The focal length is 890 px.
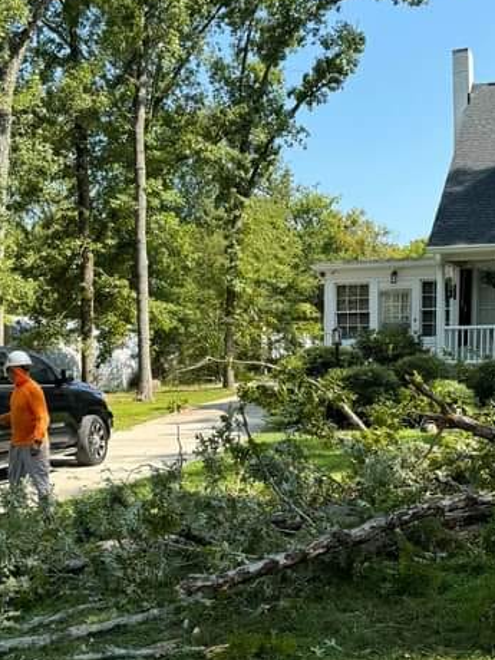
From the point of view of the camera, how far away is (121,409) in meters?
22.0

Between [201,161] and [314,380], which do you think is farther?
[201,161]

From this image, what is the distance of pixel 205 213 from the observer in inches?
1178

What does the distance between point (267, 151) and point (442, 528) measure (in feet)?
86.8

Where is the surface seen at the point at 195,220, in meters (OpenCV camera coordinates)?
(-1.63, -3.45, 29.95)

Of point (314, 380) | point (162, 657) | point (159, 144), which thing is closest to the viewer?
point (162, 657)

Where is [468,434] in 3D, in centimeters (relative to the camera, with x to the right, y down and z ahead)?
(154, 72, 611)

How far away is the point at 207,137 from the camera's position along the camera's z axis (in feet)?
100

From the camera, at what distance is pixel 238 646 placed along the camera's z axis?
4.29 meters

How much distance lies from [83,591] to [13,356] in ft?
14.8

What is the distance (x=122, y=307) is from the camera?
93.5 ft

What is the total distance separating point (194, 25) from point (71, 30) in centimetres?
369

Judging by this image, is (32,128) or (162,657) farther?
(32,128)

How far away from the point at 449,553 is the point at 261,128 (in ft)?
86.4

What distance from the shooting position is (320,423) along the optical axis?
6.17 meters

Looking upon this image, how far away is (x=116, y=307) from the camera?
2854 centimetres

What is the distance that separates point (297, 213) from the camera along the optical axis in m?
38.9

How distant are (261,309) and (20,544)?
2592 cm

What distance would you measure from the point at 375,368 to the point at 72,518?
408 inches

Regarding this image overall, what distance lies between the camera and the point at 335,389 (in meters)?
6.33

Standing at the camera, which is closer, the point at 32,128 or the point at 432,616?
the point at 432,616

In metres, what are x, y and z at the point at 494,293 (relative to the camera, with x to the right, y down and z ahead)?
(5.82, -0.84, 21.07)

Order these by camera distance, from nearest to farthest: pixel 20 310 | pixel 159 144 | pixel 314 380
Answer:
pixel 314 380, pixel 20 310, pixel 159 144
